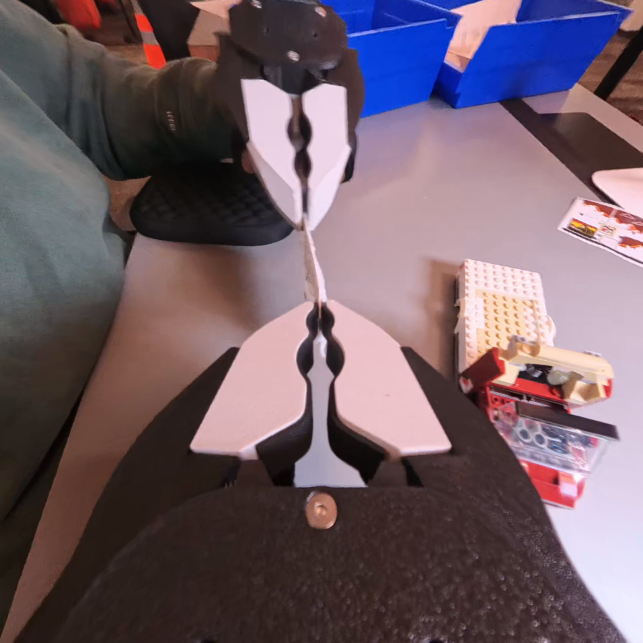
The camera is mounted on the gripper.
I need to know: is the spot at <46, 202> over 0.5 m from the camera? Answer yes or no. no
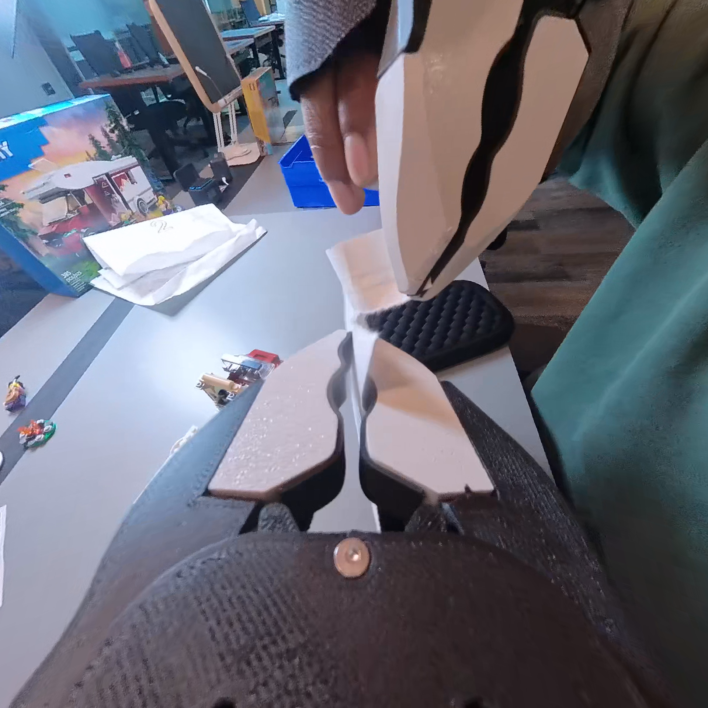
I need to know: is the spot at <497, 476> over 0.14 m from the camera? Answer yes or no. no
